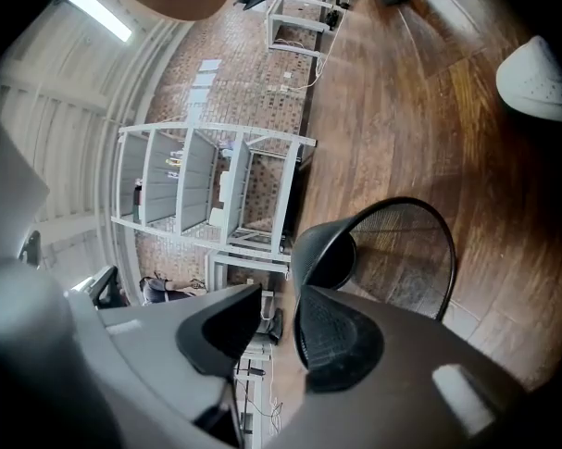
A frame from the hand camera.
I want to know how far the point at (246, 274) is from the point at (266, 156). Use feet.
5.0 ft
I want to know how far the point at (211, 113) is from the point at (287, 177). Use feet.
4.5 ft
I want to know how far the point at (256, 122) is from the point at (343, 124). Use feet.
4.1 ft
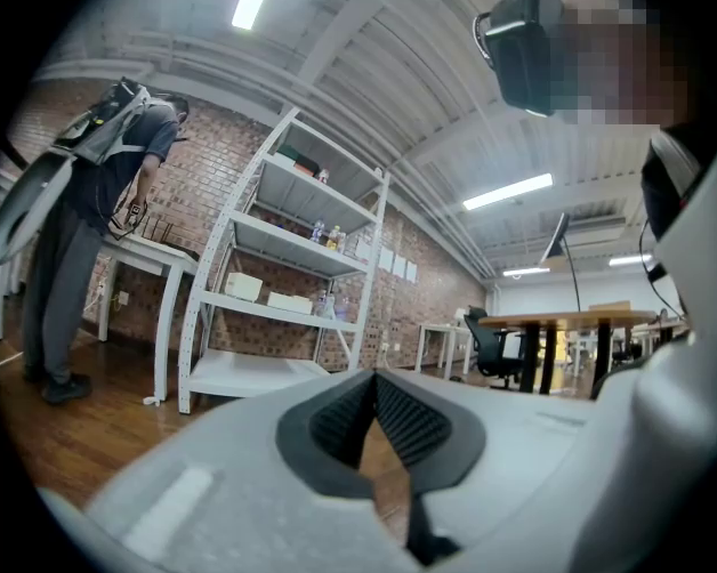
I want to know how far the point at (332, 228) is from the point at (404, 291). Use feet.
4.3 ft
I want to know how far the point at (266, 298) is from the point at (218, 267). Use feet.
1.5 ft
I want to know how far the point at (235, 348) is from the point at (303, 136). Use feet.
5.6 ft
